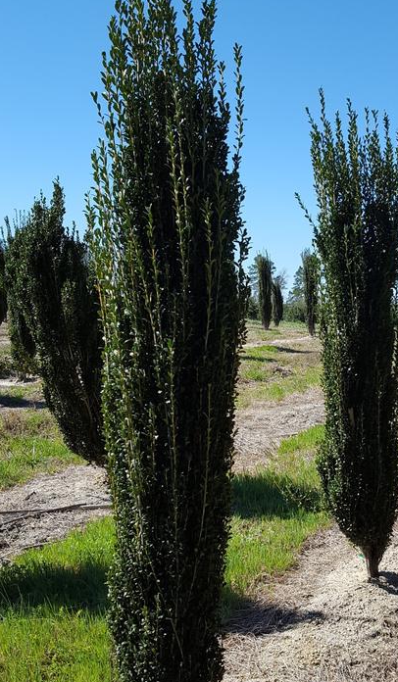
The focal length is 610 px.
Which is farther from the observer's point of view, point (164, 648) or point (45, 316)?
point (45, 316)

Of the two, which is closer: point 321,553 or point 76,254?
point 321,553

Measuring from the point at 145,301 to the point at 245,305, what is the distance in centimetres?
62

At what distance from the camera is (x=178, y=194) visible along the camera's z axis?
317 cm

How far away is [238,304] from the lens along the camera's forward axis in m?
3.37

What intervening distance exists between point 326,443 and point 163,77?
12.9 ft

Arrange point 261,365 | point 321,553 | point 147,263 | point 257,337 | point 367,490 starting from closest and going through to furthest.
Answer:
point 147,263 < point 367,490 < point 321,553 < point 261,365 < point 257,337

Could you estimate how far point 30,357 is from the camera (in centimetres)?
1541

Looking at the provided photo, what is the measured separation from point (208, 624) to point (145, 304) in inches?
70.6

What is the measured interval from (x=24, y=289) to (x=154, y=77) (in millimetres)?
8541

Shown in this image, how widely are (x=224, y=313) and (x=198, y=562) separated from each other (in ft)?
4.39

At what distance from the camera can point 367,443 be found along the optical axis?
5689 millimetres

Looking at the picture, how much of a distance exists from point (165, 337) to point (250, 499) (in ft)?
18.8

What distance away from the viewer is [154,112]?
10.8 feet

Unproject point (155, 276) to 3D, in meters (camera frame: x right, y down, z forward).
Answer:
(-0.22, -0.32, 3.06)

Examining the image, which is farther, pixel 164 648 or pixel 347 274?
pixel 347 274

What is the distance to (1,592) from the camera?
5.67 m

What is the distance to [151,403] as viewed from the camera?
306 cm

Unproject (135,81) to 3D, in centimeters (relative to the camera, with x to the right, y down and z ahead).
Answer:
(-34, -139, 328)

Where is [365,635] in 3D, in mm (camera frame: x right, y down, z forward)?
(1325, 2349, 4860)

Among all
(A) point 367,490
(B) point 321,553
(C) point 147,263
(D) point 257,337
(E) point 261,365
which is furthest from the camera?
(D) point 257,337

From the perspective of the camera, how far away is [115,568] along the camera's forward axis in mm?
3428

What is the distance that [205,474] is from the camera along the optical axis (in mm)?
3185
